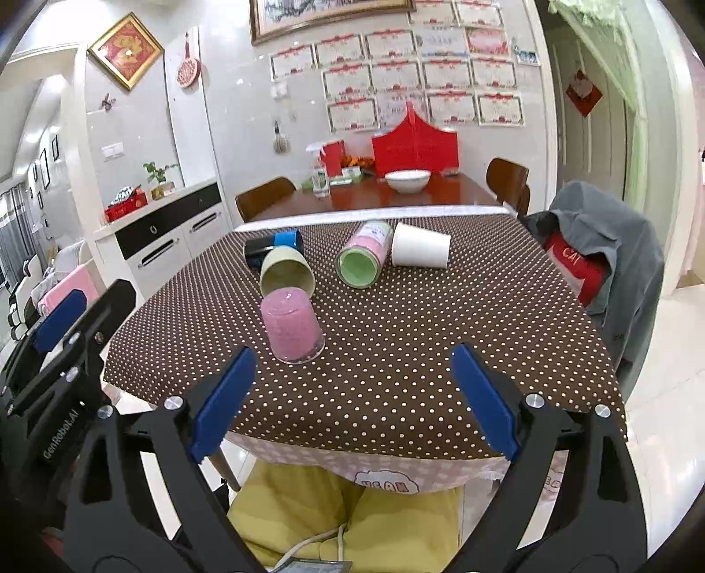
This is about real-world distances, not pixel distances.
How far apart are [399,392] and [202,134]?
6.396 ft

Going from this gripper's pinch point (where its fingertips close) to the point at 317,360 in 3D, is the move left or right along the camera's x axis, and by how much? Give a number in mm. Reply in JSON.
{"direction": "left", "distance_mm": 44}

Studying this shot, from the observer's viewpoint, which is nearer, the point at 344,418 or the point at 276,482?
the point at 344,418

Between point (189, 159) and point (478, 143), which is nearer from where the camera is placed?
point (478, 143)

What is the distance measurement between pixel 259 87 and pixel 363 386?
5.619ft

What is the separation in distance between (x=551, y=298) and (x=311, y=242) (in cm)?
49.6

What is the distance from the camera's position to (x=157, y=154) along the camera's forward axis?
4.499 feet

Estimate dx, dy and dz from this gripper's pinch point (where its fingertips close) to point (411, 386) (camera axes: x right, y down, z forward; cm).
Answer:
(5.4, 7.3, 11.5)

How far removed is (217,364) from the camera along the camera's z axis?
30.1 centimetres

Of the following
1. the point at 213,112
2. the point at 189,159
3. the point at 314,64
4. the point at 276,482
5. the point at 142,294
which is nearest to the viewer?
the point at 276,482

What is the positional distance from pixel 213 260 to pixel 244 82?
1.367m

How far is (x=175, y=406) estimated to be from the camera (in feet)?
0.208

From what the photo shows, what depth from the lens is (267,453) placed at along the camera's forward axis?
10.05 inches

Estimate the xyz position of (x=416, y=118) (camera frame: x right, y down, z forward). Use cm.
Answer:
(28.2, -71.1, 108.3)

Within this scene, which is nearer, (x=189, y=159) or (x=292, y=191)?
(x=292, y=191)

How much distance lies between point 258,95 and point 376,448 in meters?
1.761

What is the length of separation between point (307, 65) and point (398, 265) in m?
1.424

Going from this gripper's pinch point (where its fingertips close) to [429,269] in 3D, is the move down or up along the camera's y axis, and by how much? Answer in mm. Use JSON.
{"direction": "up", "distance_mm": 44}

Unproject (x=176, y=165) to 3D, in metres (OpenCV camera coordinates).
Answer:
(-1.266, -0.762, 1.502)

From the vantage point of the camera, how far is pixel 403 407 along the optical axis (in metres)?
0.224

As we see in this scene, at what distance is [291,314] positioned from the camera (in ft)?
0.898

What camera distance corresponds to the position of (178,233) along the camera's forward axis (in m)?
1.298

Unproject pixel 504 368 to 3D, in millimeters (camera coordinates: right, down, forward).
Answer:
(153, 97, 237)

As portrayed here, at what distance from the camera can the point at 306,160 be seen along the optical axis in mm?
1484

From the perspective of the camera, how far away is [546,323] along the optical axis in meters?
0.273

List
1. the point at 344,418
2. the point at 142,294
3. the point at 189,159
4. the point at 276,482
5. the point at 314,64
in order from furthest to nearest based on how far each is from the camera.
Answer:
the point at 189,159 > the point at 314,64 > the point at 142,294 > the point at 276,482 > the point at 344,418

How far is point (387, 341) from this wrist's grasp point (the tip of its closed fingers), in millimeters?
186
